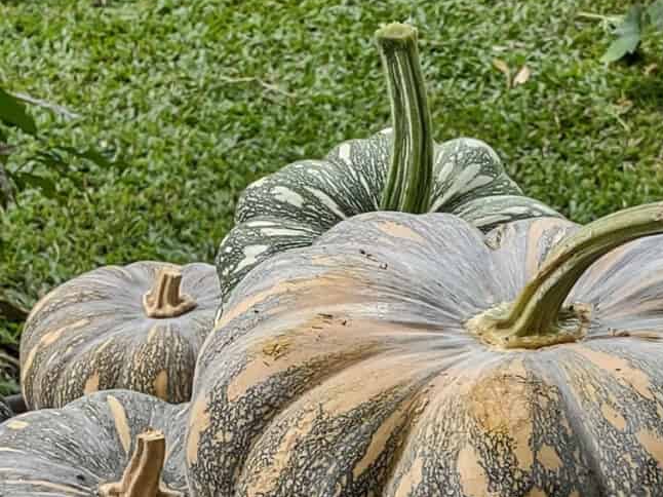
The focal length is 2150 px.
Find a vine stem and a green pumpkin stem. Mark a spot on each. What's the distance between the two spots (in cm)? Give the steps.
Vine stem: at (406, 120), depth: about 125.7 cm
Green pumpkin stem: at (566, 272), depth: about 101.4 cm
Gap in the image plane: about 14.0 cm
Depth gap = 125.7 - 101.4 = 24.3 cm
Straight-line distance = sqrt(gap in the image plane^2 + depth gap^2) = sqrt(14.0^2 + 24.3^2) = 28.0 cm
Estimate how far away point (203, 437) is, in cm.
104.3
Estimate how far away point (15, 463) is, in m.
1.17
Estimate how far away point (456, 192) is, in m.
1.36
